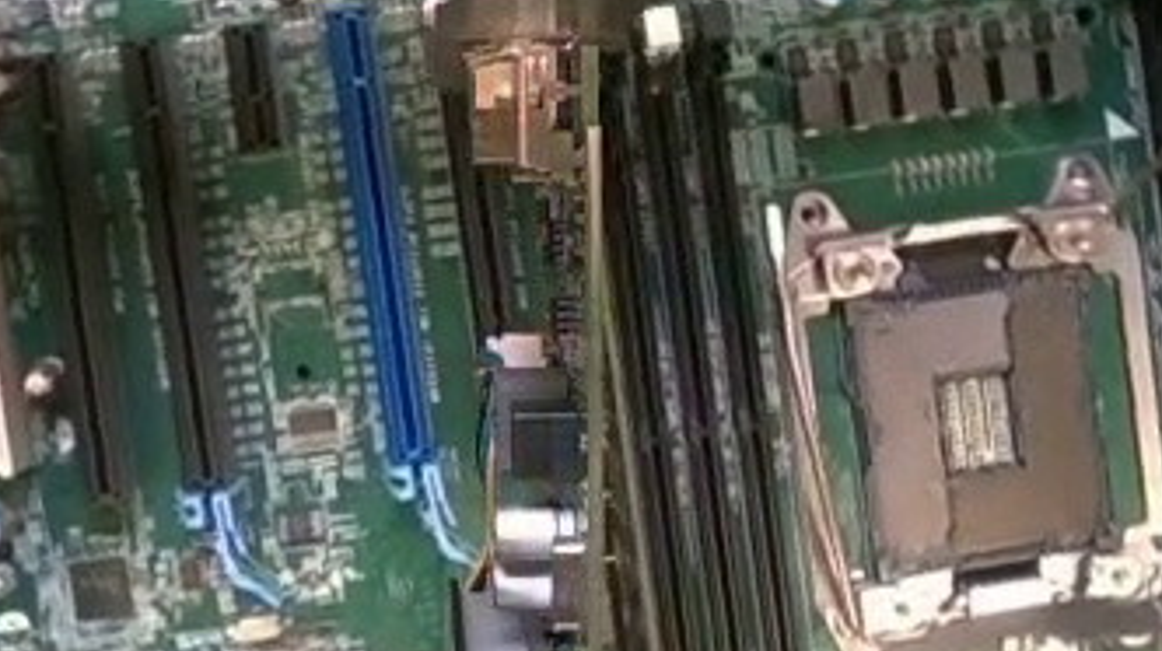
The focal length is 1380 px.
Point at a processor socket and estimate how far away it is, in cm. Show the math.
Location: (981, 383)
Endpoints: (951, 223), (1006, 615)
Size in the image = sqrt((1006 - 951)^2 + (615 - 223)^2) = 396 px
True size ≈ 8.0 cm
Distance from the camera = focal length * true size / size in the image = 1380 * 8.0 / 396 = 27.9 cm
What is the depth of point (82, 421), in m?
0.274
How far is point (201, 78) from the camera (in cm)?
27.8
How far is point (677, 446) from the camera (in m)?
0.279
